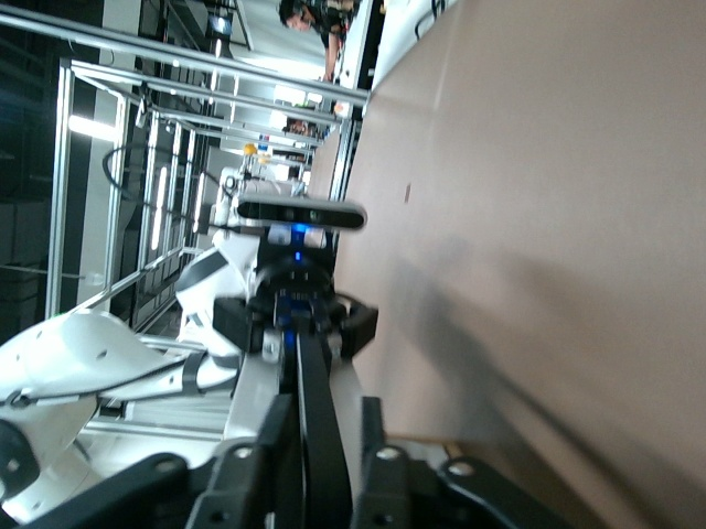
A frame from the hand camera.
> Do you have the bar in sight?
yes
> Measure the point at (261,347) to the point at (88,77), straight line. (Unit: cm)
approx. 212.6 cm
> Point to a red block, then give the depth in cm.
red block not visible
